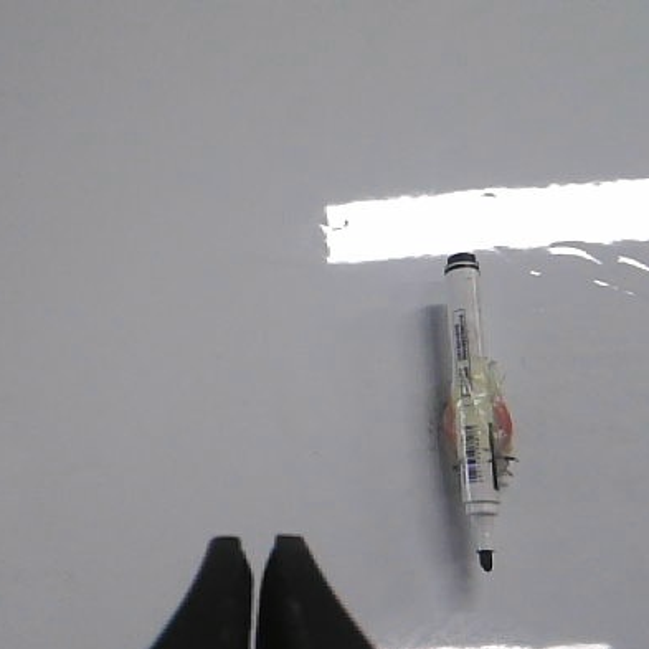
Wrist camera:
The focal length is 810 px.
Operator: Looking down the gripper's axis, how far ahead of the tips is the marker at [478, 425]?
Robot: Close to 22.4 cm.
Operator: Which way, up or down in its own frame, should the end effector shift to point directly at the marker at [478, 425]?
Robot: Shift down.
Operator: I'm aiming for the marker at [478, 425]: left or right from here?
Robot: Confirmed: right.
